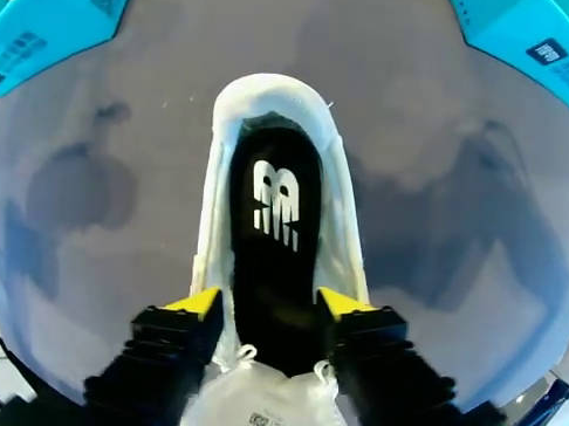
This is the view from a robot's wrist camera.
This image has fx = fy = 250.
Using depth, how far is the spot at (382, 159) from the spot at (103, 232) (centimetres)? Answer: 27.8
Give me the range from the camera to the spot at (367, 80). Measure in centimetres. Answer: 18.5
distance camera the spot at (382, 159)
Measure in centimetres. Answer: 19.4
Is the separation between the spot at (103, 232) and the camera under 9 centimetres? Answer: No
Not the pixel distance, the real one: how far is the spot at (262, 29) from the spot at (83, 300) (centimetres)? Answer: 36.5
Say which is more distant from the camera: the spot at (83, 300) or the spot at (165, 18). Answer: spot at (83, 300)
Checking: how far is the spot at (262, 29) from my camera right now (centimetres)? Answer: 18.0
